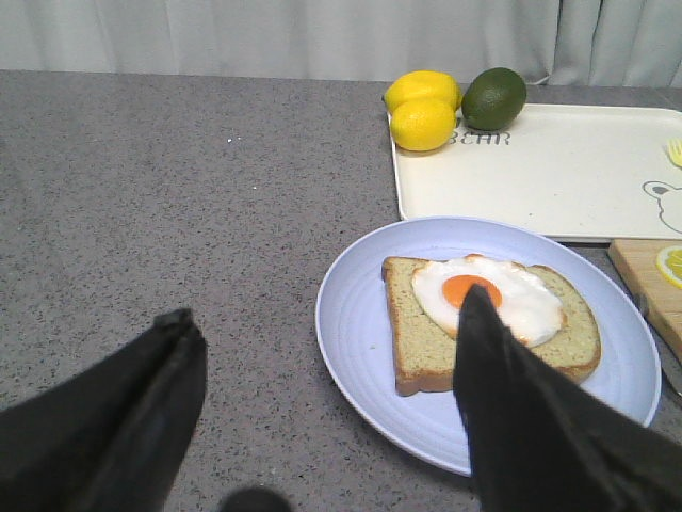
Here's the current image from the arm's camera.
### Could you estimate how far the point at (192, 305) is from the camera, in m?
about 0.399 m

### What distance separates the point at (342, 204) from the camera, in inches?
about 20.1 in

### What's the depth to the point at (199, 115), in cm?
about 64.8 cm

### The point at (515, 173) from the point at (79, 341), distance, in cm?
about 43.6 cm

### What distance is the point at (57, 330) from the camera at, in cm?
about 37.7 cm

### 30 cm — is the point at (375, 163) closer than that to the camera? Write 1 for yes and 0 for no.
0

